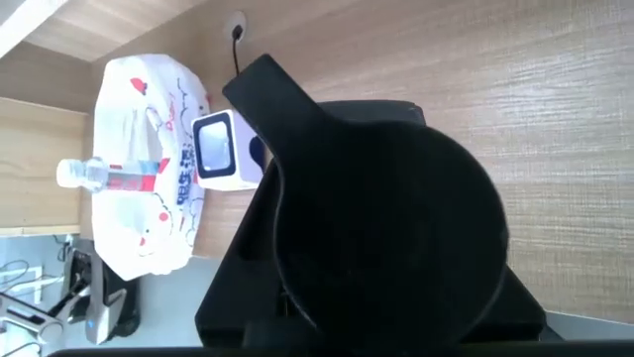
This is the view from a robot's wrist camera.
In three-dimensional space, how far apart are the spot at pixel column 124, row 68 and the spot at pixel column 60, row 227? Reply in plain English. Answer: roughly 53.3cm
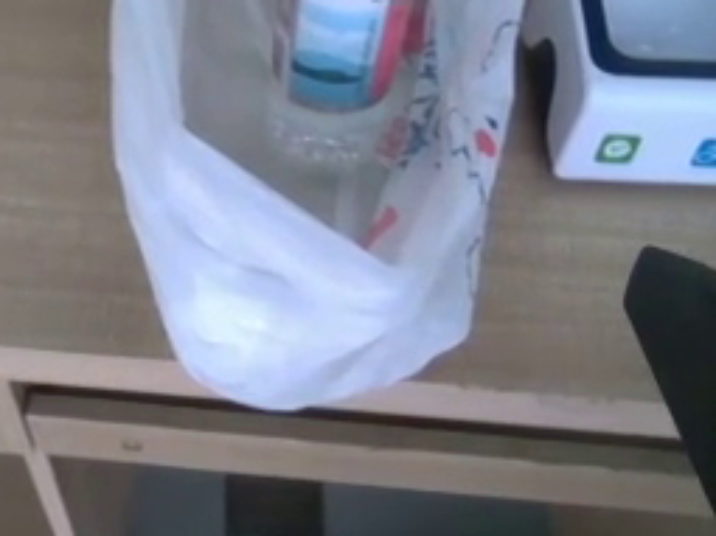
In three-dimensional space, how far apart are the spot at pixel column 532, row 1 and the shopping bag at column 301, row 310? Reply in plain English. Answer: roughly 25.4cm
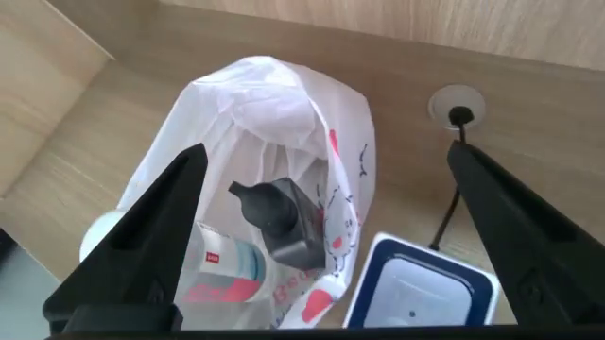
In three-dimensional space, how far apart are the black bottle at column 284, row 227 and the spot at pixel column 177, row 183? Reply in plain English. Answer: roughly 14.8cm
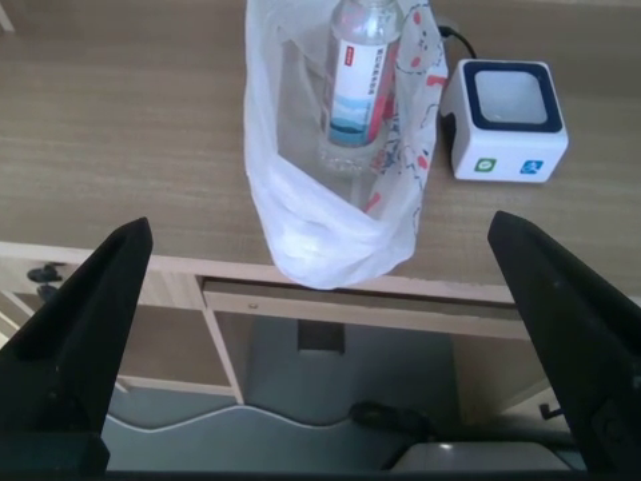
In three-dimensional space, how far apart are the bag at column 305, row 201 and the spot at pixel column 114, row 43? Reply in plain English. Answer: roughly 41.4cm
